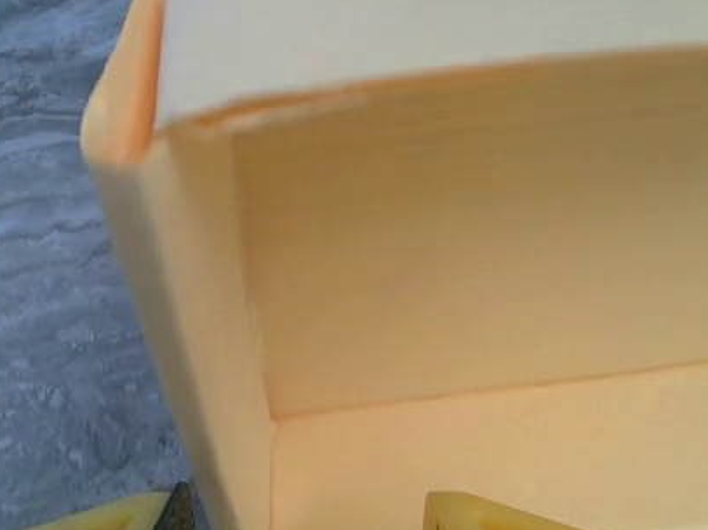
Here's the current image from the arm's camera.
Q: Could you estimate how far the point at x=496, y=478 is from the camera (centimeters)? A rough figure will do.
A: Its depth is about 14 cm.
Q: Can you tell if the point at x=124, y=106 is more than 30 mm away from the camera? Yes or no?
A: Yes
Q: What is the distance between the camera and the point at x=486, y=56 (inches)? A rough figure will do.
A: Around 3 in.
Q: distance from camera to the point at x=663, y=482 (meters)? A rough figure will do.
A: That's 0.14 m.
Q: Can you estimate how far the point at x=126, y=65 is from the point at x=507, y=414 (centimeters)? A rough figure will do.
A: Close to 11 cm.
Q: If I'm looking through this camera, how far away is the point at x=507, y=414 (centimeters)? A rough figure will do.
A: Looks like 15 cm.
